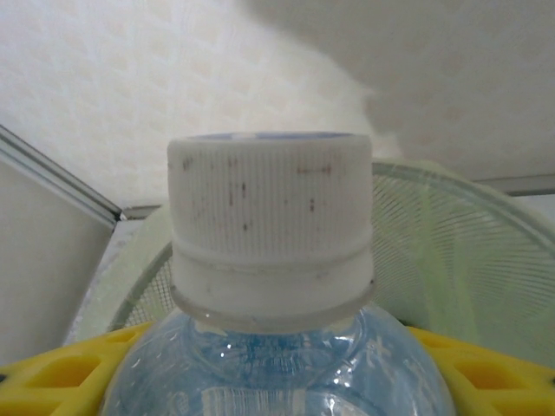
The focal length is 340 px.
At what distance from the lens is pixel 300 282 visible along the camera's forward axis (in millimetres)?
60

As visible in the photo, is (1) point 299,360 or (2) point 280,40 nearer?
(1) point 299,360

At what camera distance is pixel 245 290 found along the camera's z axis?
60 mm

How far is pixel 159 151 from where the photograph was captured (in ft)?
1.800

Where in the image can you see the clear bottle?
[270,217]

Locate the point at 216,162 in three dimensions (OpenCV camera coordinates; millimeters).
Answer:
(-10, -8, 57)

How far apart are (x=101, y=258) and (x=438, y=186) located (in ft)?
2.525

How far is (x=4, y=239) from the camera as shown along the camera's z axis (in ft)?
1.959

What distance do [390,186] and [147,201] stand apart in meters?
0.624

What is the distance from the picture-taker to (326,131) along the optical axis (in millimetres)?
443

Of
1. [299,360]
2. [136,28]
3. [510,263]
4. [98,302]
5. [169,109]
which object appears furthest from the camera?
[169,109]

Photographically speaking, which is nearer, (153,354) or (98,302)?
(153,354)

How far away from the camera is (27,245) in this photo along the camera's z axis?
2.068 feet

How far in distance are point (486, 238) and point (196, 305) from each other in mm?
160

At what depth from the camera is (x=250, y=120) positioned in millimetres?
448

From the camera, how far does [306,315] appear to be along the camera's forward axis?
0.061 metres

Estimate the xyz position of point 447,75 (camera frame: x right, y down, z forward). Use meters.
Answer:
(0.172, -0.137, 0.342)
